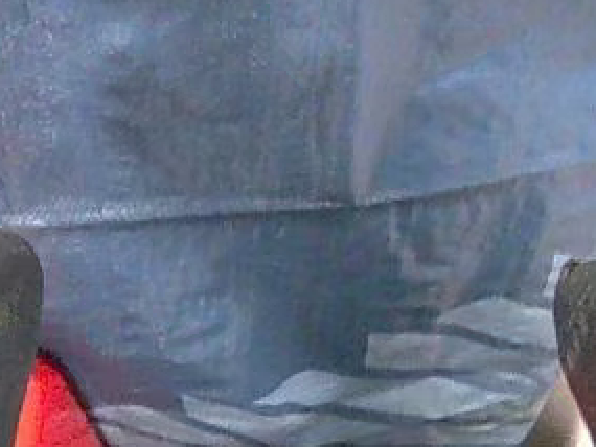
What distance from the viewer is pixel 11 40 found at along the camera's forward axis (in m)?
0.346

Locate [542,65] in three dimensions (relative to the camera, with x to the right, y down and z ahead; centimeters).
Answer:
(11.7, -7.7, 41.9)

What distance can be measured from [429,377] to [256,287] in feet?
0.508

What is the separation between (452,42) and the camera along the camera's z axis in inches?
15.54

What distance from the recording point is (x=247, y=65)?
0.384m

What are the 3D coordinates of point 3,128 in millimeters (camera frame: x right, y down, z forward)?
(-134, -43, 377)

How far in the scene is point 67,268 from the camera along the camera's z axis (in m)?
0.455

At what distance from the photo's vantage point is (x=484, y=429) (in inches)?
25.30

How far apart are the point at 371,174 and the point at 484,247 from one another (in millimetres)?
99

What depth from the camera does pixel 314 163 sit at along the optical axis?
423mm

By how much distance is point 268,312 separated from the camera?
49.9 centimetres

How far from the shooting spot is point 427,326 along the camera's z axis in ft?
1.745

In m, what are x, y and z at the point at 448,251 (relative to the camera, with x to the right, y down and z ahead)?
(0.084, 0.015, 0.488)

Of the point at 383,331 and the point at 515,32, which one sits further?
the point at 383,331

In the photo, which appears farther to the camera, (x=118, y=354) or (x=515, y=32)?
(x=118, y=354)

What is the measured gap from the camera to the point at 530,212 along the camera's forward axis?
0.485m

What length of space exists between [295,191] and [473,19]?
11.9cm

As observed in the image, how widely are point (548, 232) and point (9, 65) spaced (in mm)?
314

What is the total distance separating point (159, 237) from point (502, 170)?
0.184m

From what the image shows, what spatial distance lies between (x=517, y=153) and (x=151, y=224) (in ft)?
0.636
